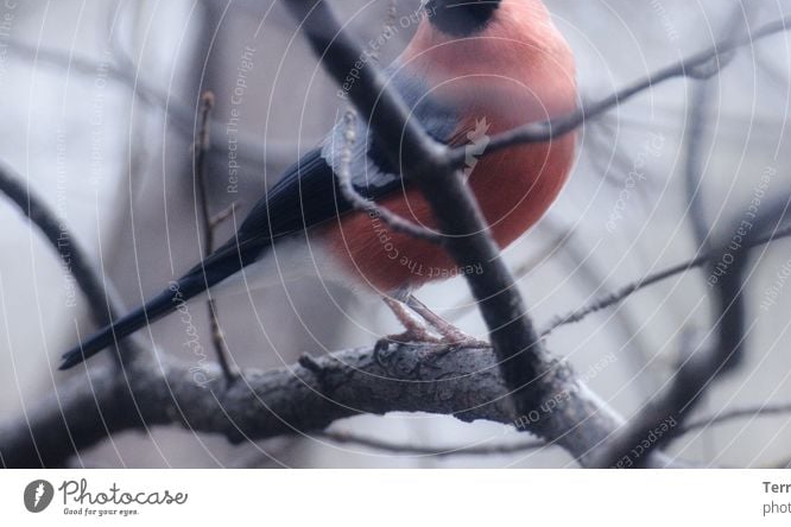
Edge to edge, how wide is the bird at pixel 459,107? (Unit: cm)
5

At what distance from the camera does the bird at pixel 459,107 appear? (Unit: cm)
30

